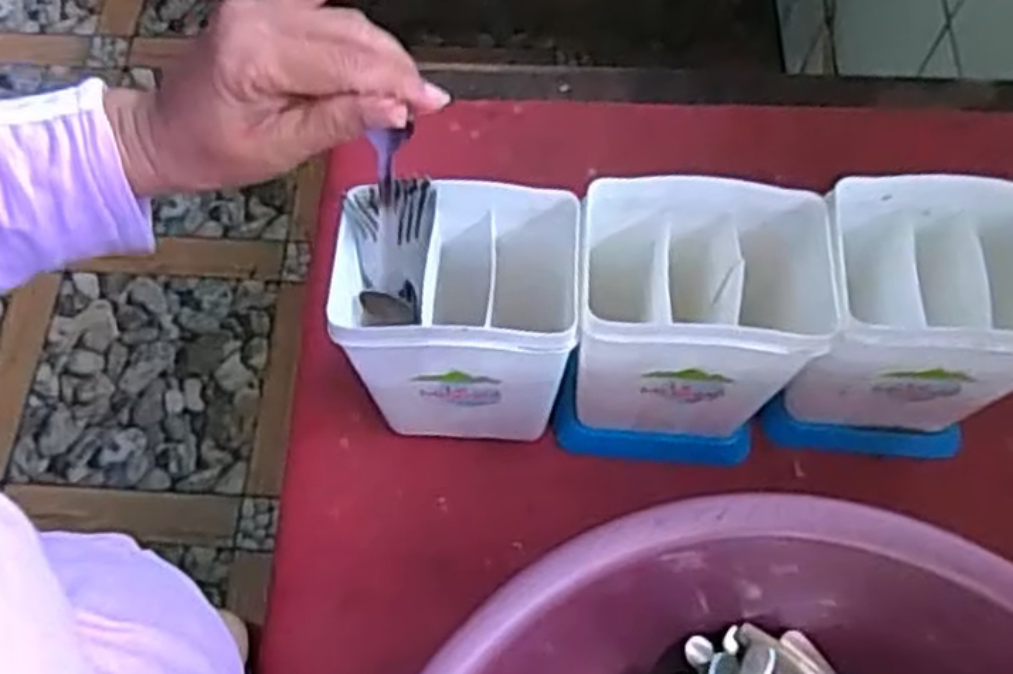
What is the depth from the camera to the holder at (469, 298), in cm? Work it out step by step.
Edges: (453, 180), (454, 438)
Physical size across the line of sight ≈ 14.7 cm
Size in the image = √((454 - 453)² + (438 - 180)²) = 258 px
Focal length ≈ 980 px
Depth = focal length × physical size / size in the image = 980 × 14.7 / 258 = 55.8 cm
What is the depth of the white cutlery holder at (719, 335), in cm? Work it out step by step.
Edges: (695, 175), (695, 459)
Physical size across the line of sight ≈ 16.0 cm
Size in the image = 459 - 175 = 284 px
Depth = focal length × physical size / size in the image = 980 × 16.0 / 284 = 55.2 cm
